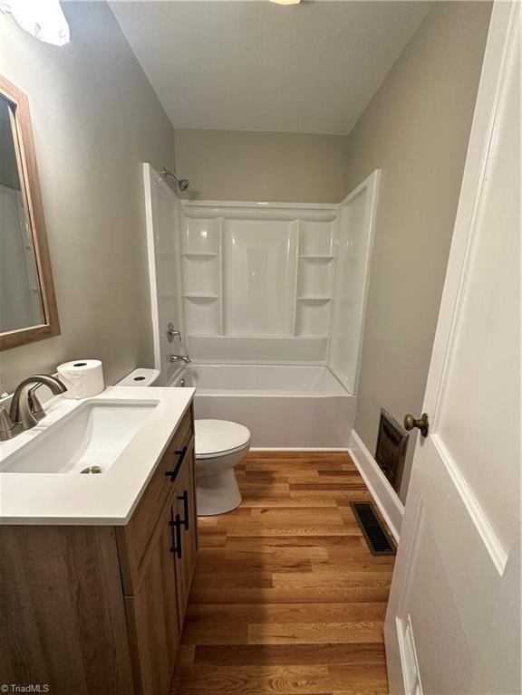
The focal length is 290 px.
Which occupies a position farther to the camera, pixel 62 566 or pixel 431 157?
pixel 431 157

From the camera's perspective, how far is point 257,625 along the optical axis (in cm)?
113

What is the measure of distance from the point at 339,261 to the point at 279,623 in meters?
2.60

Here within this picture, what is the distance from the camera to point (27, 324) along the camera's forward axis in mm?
927

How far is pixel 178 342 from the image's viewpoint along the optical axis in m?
2.70

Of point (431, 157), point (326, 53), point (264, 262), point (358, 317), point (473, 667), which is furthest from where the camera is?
point (264, 262)

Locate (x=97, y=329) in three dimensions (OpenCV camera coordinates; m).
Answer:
(-0.76, -0.08, 1.33)

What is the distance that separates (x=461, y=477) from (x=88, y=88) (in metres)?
1.89

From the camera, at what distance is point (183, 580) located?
1.03 meters

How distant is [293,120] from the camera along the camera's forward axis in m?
2.27

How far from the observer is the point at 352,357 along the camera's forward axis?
2289mm

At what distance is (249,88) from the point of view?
6.14 feet

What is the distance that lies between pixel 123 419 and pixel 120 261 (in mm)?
919

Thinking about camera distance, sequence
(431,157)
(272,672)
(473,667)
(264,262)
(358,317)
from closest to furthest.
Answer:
(473,667), (272,672), (431,157), (358,317), (264,262)

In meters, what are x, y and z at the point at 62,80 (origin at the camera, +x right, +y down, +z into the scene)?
(-0.73, -0.99, 1.06)

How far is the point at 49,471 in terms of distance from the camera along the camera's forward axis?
824 millimetres

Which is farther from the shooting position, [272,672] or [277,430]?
[277,430]

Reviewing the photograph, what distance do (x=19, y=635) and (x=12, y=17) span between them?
5.19ft

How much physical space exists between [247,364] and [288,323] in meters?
0.60

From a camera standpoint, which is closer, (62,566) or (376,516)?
(62,566)

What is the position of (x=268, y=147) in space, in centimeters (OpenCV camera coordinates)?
(7, -175, 250)

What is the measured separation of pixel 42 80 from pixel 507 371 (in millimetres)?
1558

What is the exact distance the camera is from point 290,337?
117 inches
